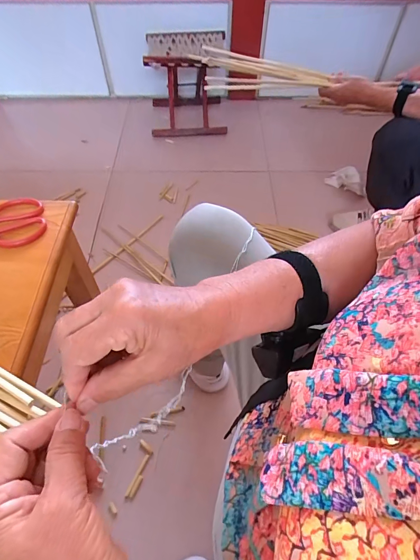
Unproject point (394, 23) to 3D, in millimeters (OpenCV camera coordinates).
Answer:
(935, -1302, 1736)

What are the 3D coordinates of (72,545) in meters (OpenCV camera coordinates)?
(-0.067, 0.128, 0.165)

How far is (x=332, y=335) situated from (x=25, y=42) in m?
1.892

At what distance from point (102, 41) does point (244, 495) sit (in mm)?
1948

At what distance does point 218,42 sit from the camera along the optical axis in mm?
1415

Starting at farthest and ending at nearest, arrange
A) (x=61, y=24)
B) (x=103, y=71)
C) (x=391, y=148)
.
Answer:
(x=103, y=71), (x=61, y=24), (x=391, y=148)

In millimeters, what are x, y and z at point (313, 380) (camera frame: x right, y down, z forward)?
(67, 65, 222)

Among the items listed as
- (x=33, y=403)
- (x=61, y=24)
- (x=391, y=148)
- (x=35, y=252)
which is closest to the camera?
(x=33, y=403)

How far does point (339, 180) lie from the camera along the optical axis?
1296 mm

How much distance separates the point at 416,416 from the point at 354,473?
0.041 m

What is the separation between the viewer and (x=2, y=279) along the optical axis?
0.458 metres

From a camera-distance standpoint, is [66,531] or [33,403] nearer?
[66,531]

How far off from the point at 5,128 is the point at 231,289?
6.260 ft

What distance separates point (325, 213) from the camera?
53.02 inches

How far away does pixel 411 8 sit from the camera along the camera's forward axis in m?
1.359

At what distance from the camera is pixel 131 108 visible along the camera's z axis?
5.345 feet

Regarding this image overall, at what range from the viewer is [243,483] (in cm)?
28.6

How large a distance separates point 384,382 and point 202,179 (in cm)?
127.9

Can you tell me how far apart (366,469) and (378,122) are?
179.8 cm

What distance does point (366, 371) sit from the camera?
19.7cm

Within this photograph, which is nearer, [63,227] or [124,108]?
[63,227]

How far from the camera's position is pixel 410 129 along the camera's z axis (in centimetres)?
76.4
